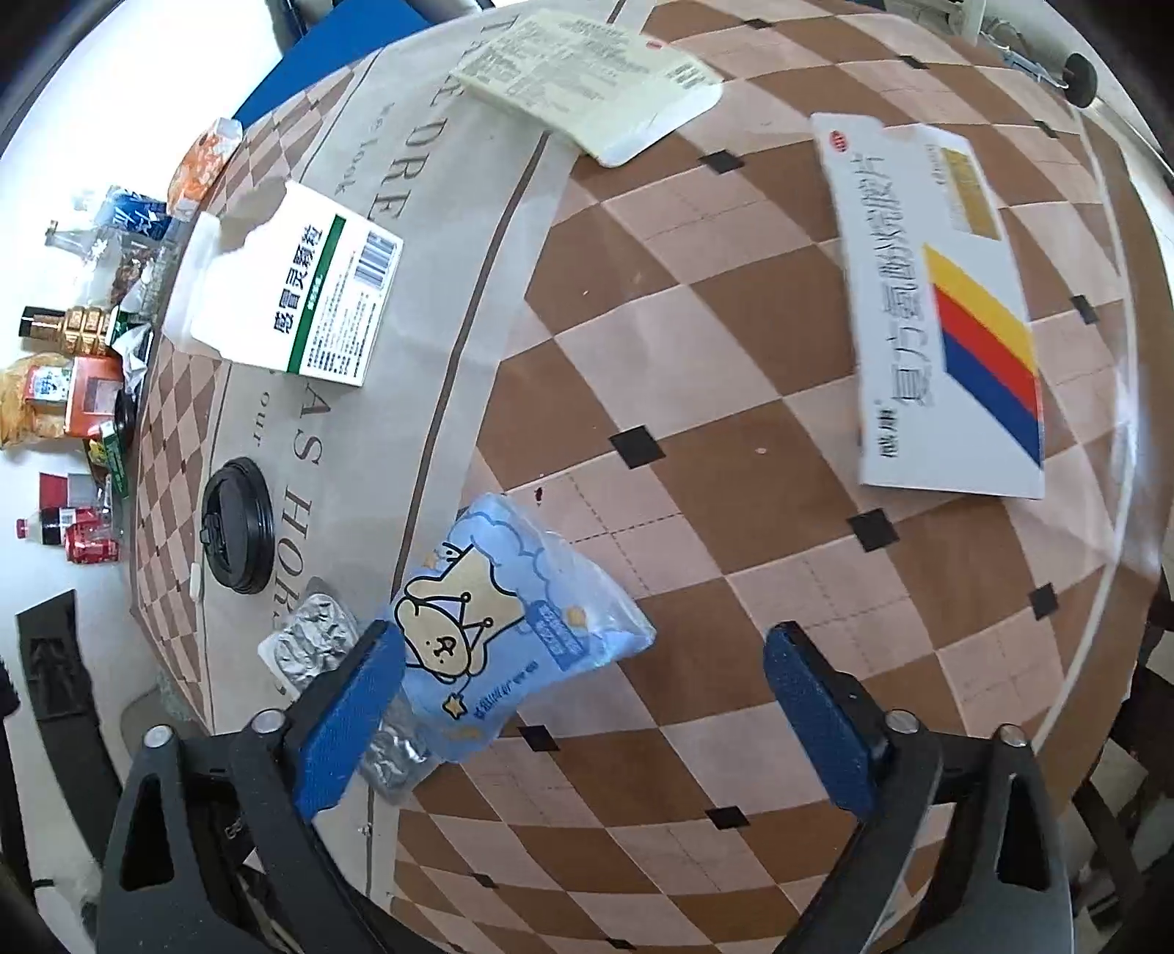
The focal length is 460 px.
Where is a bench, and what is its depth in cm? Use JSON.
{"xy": [734, 366], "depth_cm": 13.9}
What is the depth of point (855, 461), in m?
0.126
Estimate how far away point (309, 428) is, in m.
0.212
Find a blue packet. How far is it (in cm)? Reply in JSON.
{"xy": [507, 624], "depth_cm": 12.4}
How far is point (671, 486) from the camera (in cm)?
14.7
